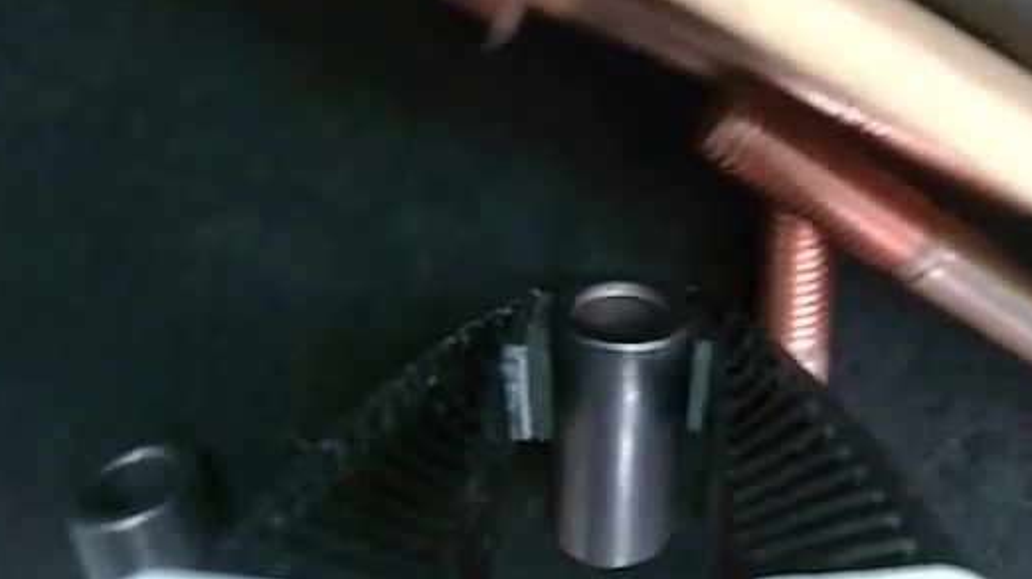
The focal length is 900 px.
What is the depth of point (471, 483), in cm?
9.6
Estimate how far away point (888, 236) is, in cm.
10.5
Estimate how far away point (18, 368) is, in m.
0.14
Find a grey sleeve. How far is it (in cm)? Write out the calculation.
Pixel: (621, 419)
Opposite edges: (621, 281), (621, 566)
Size in pixels = 566 − 281 = 285 px
Actual size ≈ 3.8 cm
Distance from the camera = focal length × actual size / size in pixels = 900 × 3.8 / 285 = 12.0 cm
